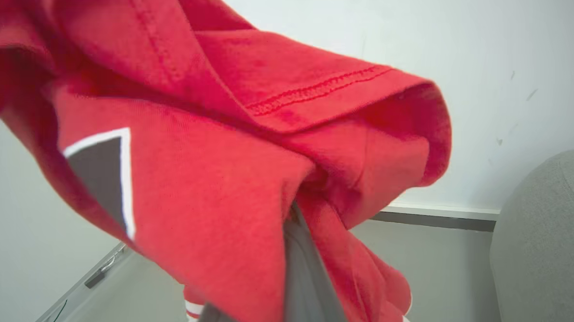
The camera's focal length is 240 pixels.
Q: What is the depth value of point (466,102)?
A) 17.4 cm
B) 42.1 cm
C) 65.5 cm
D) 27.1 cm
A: B
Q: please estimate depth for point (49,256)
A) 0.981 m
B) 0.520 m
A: B
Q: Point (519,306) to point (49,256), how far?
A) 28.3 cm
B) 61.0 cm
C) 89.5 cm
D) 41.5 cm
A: C
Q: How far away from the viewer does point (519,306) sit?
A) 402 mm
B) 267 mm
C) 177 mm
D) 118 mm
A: B
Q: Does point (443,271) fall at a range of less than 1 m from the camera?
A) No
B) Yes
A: B
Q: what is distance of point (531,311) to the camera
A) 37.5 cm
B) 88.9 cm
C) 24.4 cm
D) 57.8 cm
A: C
